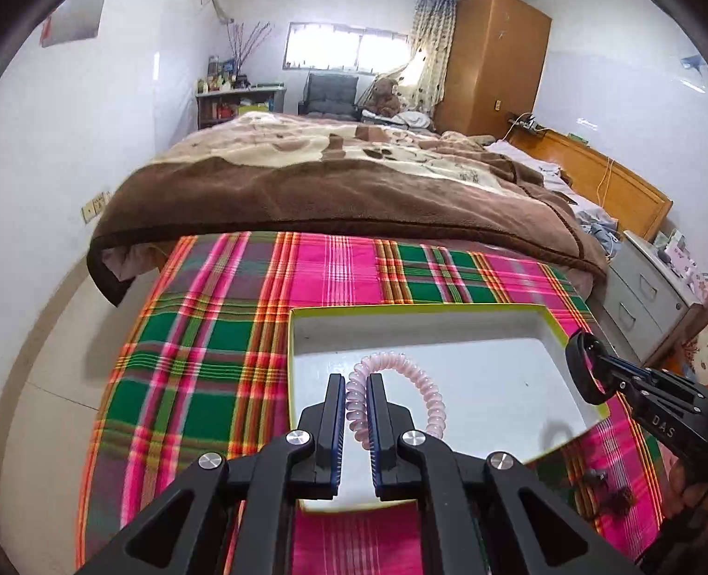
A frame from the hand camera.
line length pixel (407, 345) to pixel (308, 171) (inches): 23.4
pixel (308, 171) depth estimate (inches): 27.4
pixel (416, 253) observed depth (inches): 14.6
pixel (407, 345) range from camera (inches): 9.8
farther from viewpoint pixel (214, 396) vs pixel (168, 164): pixel (168, 164)
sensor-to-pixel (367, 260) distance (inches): 13.5
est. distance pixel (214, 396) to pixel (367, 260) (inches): 9.0
